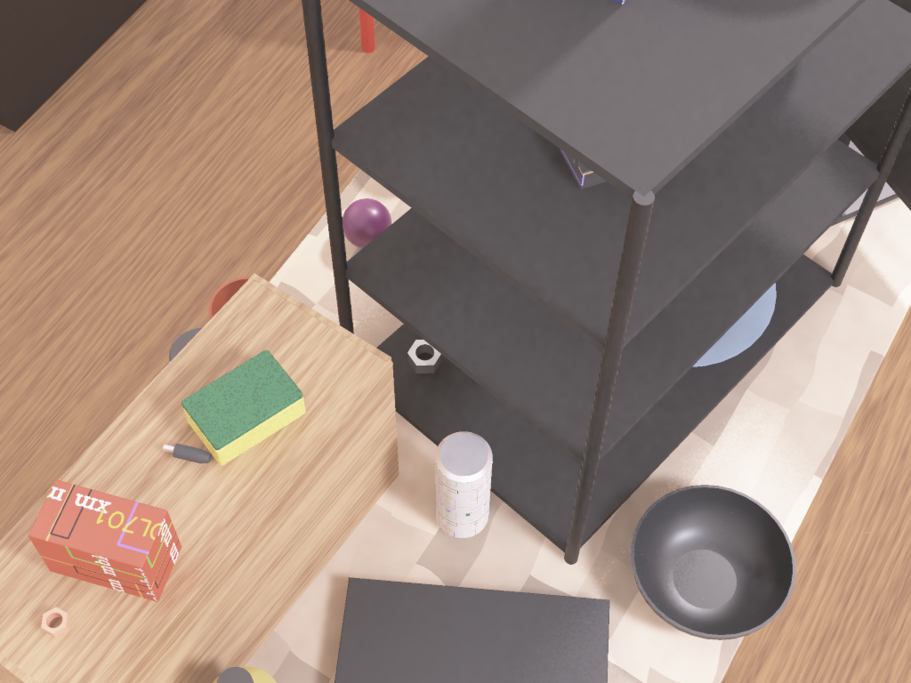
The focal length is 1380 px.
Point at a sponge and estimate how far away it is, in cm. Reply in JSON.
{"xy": [244, 406], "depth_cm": 116.0}
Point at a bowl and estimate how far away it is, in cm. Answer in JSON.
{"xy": [713, 562], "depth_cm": 136.2}
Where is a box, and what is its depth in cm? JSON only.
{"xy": [106, 540], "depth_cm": 105.4}
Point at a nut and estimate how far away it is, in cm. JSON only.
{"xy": [52, 615], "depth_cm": 109.1}
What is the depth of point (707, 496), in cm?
136.1
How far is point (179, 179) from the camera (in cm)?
260.1
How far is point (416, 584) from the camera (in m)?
1.328
